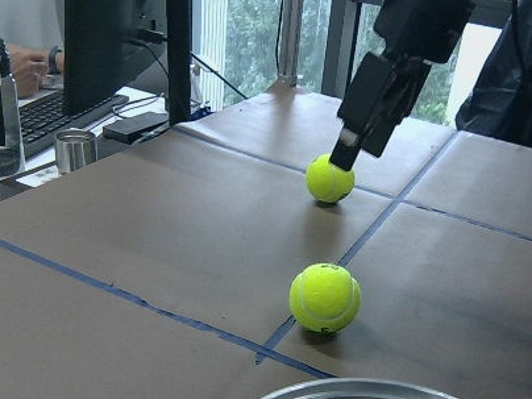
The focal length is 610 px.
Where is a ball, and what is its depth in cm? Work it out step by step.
Location: (324, 290)
Edge pixels: (290, 298), (360, 298)
Apparent size = 360 - 290 = 70 px
True size ≈ 6.6 cm
Depth = focal length · true size / apparent size = 610 · 6.6 / 70 = 57.5 cm
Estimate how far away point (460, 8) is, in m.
0.493
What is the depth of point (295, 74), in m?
1.316
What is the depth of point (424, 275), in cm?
71.5
